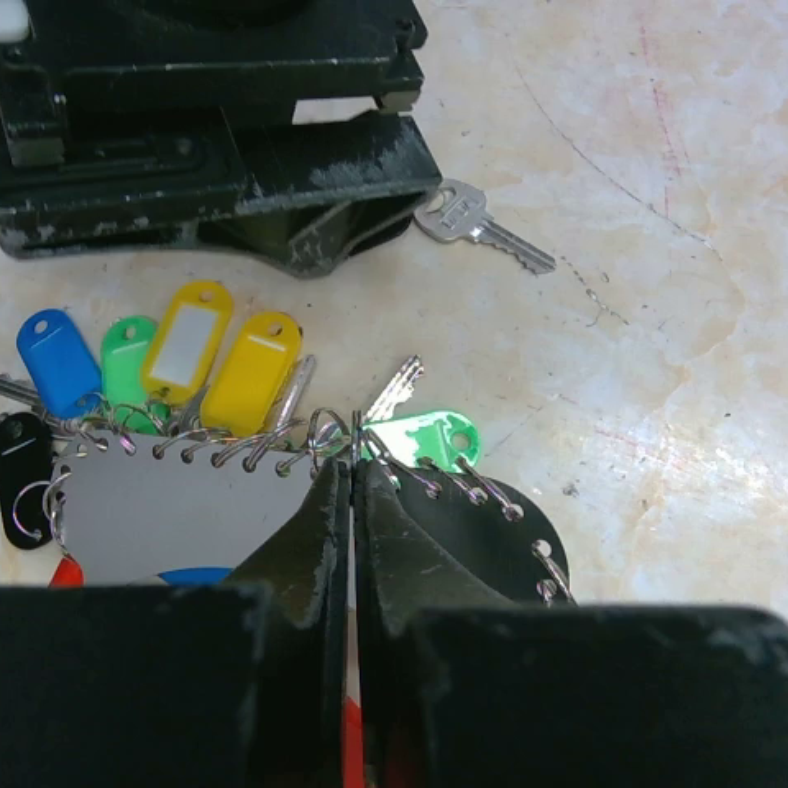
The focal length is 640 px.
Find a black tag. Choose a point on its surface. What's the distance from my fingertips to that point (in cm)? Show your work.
Where the fingertips would meet: at (355, 477), depth ≈ 14.9 cm
Black tag: at (20, 447), depth ≈ 21.9 cm
Ahead = object depth − fingertip depth = 21.9 − 14.9 = 7.0 cm
Right of the fingertips ≈ -11.5 cm
Down from the fingertips ≈ -0.1 cm
Distance = √(ahead² + right² + down²) = √(7.0² + (-11.5)² + (-0.1)²) = 13.5 cm
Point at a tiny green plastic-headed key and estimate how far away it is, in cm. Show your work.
Position in the image: (444, 435)
Opposite edges: (383, 441), (480, 441)
Span in pixels = 480 − 383 = 97 px
True span ≈ 3.0 cm
Distance from the camera = focal length × true span ÷ span in pixels = 640 × 3.0 ÷ 97 = 19.8 cm
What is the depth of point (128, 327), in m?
0.232
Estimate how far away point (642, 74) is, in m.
0.241
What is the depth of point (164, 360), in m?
0.221
